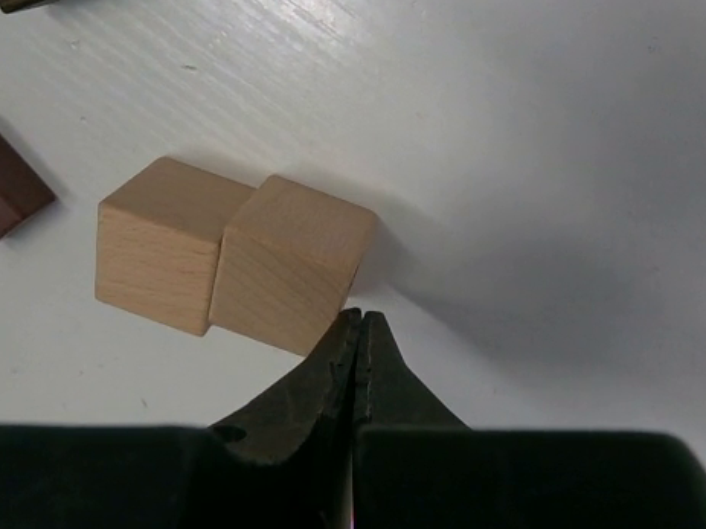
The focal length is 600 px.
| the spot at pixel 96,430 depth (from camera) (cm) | 3.5 |
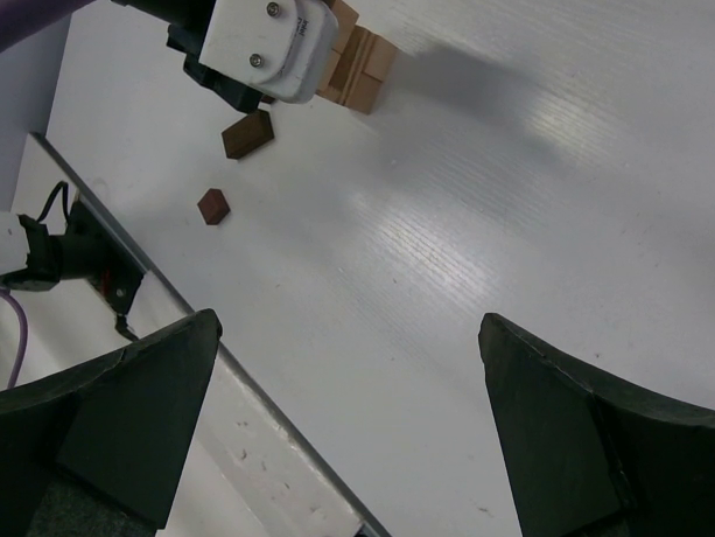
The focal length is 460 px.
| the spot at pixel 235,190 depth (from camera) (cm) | 49.9 |
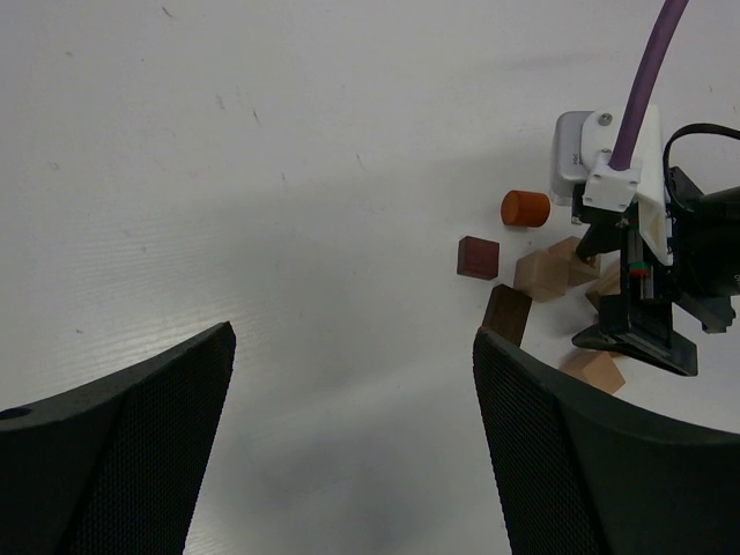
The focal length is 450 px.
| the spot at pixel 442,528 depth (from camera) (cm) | 31.1 |
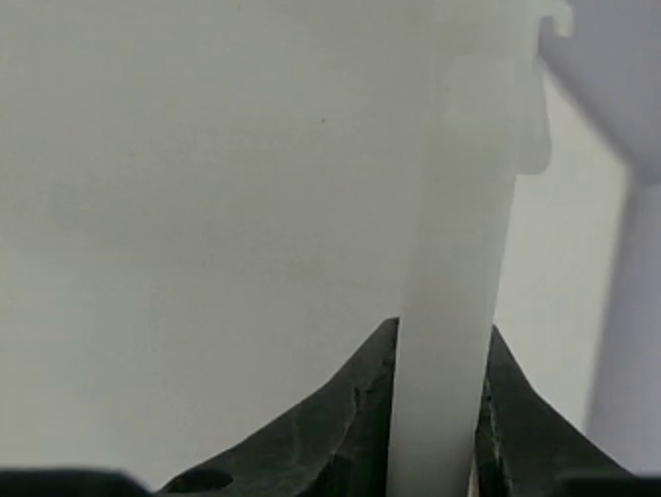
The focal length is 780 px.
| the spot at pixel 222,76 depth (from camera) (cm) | 17.5 |
